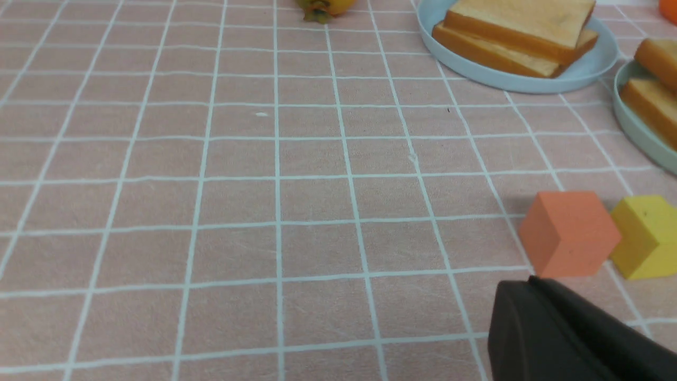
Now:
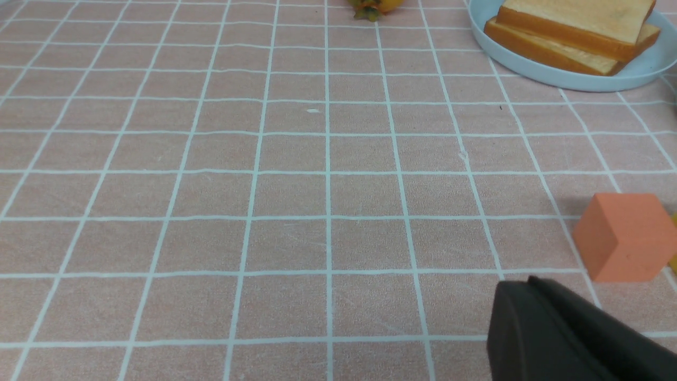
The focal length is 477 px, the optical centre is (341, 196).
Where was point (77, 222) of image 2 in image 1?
[9, 237]
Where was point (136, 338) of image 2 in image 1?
[76, 360]
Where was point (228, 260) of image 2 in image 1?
[172, 272]
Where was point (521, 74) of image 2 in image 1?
[468, 76]
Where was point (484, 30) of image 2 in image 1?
[432, 34]
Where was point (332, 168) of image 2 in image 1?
[282, 173]
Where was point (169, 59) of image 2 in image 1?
[110, 61]
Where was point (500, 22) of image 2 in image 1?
[447, 26]
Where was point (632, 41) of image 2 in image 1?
[572, 45]
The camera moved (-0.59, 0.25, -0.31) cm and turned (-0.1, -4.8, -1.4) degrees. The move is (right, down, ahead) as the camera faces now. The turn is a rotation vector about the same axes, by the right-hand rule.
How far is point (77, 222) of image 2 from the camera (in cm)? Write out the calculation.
Match in image 1: (9, 237)
Lens distortion: small
Without the rotation = (9, 237) rotated by (0.1, 4.8, 1.4) degrees = (64, 227)
Shift in x = 64 - 77 = -13 px
Pixels from centre = 64 - 341 = -277 px
Depth = (focal length * move right - pixels from centre * move ahead) / shift = (477 * (-0.59) - (-277) * (-0.31)) / (-13) = (-281.43 - 85.87) / (-13) = -367.3 / (-13) = 28.3 cm
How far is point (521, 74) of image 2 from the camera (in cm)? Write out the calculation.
Match in image 1: (468, 76)
Lens distortion: small
Without the rotation = (468, 76) rotated by (0.1, 4.8, 1.4) degrees = (515, 76)
Shift in x = 515 - 521 = -6 px, too small to triangulate
Depth ~ 40.3 cm
